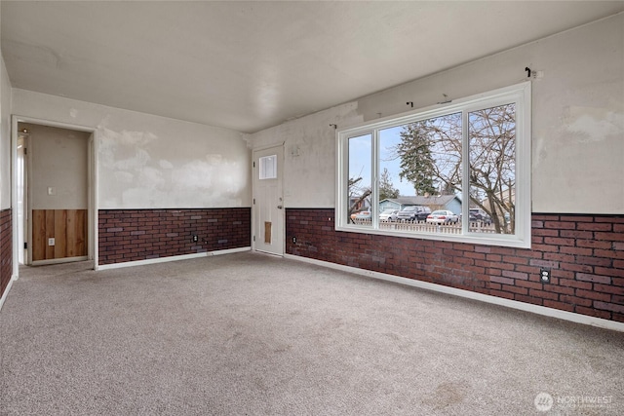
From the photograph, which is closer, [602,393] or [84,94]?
[602,393]

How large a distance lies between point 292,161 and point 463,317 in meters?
3.76

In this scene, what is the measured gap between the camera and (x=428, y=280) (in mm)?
3629

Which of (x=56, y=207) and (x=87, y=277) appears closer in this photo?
(x=87, y=277)

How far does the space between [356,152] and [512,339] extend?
10.00 feet

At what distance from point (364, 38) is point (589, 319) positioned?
309cm

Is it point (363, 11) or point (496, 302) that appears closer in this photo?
point (363, 11)

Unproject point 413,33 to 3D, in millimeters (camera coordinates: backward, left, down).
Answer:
(-2695, -897, -1537)

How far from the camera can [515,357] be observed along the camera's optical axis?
6.68ft

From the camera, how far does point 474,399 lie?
5.27ft

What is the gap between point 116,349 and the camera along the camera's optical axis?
2133 mm

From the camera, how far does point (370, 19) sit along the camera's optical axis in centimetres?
250

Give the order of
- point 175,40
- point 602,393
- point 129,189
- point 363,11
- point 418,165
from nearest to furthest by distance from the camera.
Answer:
point 602,393, point 363,11, point 175,40, point 418,165, point 129,189

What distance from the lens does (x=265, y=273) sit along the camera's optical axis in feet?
14.6

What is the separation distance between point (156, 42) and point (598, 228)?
4183mm

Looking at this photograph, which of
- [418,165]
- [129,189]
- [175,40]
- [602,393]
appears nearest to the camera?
[602,393]

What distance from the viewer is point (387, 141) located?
418 centimetres

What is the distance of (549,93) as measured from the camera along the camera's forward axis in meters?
2.78

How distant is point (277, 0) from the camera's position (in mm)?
2266

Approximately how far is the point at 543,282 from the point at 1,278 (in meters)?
5.33

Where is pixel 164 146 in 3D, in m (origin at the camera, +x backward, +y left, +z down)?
(-5.34, 2.58, -1.07)

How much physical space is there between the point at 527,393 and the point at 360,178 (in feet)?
10.6

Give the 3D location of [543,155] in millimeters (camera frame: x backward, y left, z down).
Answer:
(-2811, -2126, -483)
